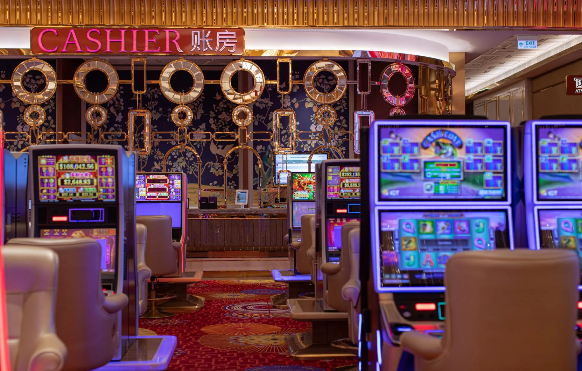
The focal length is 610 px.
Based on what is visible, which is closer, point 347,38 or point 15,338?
point 15,338

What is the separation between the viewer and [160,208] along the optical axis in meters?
7.30

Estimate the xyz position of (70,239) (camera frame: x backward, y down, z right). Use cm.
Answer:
(-275, 24, -100)

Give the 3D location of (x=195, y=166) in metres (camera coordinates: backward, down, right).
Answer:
(-11.07, -0.35, -1.74)

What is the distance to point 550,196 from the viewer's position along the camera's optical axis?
269 centimetres

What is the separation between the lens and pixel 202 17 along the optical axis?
825cm

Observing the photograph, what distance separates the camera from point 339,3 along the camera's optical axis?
8298 millimetres

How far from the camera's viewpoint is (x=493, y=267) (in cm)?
185

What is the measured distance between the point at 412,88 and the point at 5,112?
659 cm

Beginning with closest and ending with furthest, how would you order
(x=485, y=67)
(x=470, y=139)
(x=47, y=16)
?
(x=470, y=139) → (x=47, y=16) → (x=485, y=67)

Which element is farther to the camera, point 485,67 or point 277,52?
point 485,67

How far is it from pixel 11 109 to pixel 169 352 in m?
7.82

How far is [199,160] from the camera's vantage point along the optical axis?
8.93 meters

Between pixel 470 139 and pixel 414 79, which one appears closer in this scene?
pixel 470 139

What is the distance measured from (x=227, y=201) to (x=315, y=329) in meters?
6.44

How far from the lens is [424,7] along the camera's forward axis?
8.34 m

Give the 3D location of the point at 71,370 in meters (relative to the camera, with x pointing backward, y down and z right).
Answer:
(-2.80, 0.85, -1.01)

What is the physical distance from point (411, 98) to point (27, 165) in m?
6.21

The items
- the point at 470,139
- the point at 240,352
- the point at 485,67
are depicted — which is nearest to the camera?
the point at 470,139

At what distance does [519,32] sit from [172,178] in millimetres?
5235

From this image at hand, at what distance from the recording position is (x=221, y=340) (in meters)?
4.86

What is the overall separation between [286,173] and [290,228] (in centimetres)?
243

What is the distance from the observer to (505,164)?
269cm
